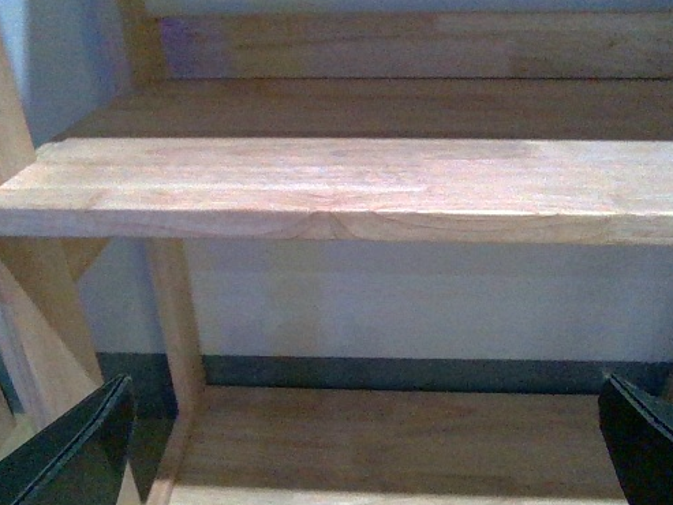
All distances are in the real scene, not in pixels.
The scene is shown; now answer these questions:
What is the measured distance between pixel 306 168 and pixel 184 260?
1.227ft

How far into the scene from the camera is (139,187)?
11.30 inches

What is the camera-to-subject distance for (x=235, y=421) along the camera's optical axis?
67.9cm

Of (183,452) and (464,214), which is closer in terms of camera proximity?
(464,214)

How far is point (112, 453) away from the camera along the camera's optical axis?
3.43 inches

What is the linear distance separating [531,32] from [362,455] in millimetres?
480

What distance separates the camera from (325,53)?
50.3 centimetres

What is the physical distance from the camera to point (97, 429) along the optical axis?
0.08 meters

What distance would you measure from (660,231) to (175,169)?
0.25m

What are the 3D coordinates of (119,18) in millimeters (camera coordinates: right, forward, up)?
(-185, 463, 200)

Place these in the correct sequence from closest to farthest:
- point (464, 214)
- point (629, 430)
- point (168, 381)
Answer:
1. point (629, 430)
2. point (464, 214)
3. point (168, 381)

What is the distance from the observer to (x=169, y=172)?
0.30 metres

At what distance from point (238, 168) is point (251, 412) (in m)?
0.46

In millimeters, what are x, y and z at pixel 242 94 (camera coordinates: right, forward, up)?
(-80, 460, 133)

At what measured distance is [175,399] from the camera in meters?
0.72

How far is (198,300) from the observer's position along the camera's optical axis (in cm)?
67.3
